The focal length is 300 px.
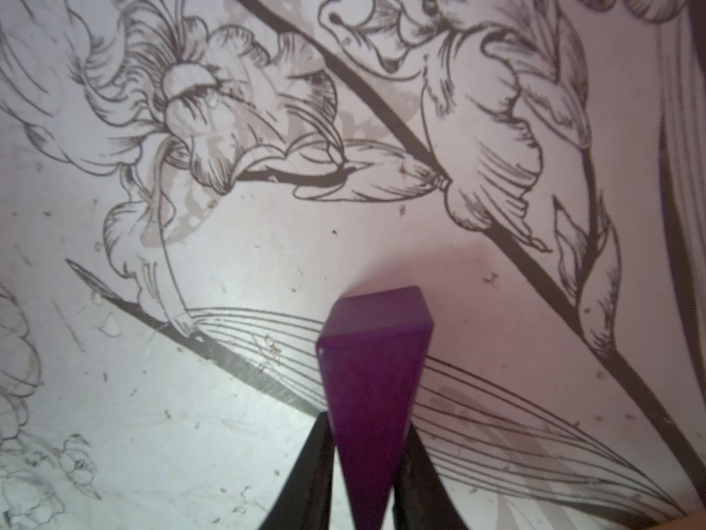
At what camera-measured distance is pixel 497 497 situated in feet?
0.325

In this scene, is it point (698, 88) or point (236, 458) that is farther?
point (236, 458)

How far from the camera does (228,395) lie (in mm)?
101

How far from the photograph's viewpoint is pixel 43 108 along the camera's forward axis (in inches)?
3.60

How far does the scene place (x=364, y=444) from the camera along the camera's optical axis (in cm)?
6.7

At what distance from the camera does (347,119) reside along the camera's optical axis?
8.3 centimetres

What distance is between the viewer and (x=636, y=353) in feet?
0.285

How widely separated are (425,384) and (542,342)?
37 millimetres

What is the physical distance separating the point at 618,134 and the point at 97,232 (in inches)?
6.12

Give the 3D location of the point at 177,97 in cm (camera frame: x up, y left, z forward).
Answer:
(4.5, 5.1, 8.7)

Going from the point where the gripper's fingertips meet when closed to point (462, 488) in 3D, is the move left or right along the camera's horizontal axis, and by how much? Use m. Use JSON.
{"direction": "right", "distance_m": 0.033}

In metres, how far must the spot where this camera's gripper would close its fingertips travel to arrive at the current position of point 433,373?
0.028

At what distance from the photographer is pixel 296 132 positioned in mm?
85

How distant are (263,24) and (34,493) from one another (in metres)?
0.175

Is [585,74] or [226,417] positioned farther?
[226,417]

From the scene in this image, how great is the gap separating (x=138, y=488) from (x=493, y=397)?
0.129 metres

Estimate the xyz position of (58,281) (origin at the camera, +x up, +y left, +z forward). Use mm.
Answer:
(-5, 97, 101)

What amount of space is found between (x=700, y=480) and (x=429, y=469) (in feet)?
0.310

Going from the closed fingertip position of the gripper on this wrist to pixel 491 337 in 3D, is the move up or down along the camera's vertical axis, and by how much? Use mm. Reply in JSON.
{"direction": "up", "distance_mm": 28}

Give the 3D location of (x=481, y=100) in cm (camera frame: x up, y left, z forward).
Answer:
(4.2, -3.5, 7.9)

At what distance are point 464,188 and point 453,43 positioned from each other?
0.117ft

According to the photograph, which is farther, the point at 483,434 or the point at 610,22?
the point at 483,434

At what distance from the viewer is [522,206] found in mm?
83

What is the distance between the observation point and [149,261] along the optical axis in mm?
96

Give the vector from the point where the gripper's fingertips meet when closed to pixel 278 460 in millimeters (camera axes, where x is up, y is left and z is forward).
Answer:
(-13, 28, 7)
